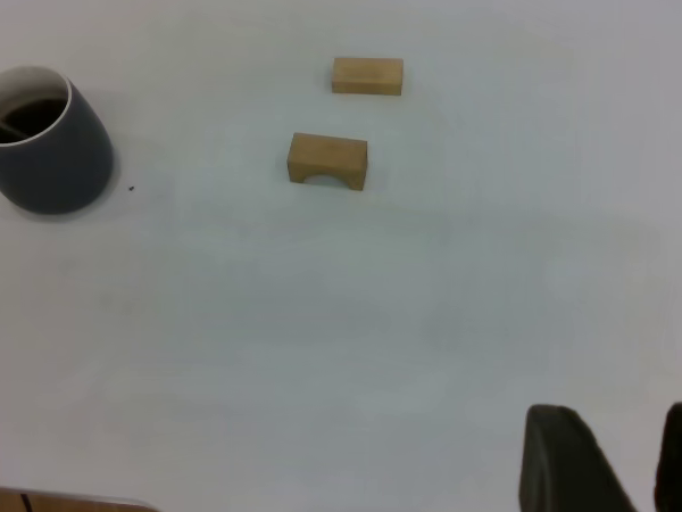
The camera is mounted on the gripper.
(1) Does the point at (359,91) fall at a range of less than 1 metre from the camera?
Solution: yes
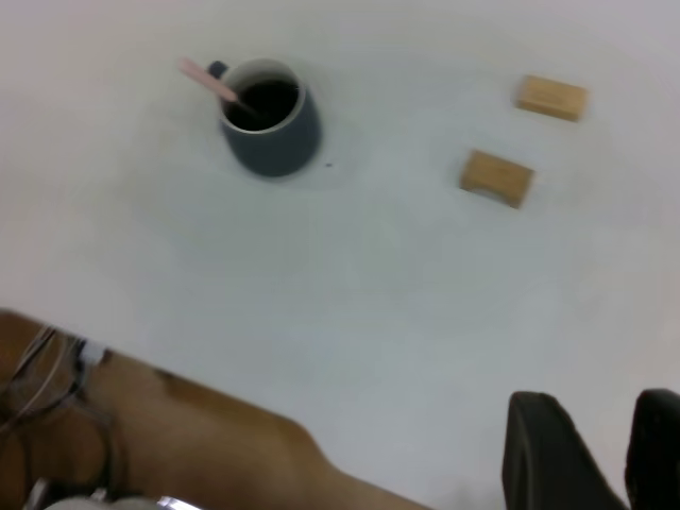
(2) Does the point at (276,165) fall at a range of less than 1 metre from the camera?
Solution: yes
